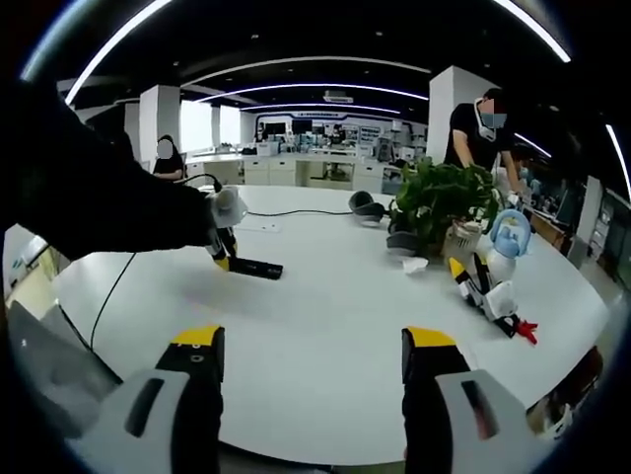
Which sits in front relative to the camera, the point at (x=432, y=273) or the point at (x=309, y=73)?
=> point at (x=432, y=273)
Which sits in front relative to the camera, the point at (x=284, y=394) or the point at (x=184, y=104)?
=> point at (x=284, y=394)
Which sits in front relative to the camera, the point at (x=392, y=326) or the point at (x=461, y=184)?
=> point at (x=392, y=326)
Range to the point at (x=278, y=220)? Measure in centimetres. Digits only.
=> 73.4
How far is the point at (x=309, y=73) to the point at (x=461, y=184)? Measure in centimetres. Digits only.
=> 407.7
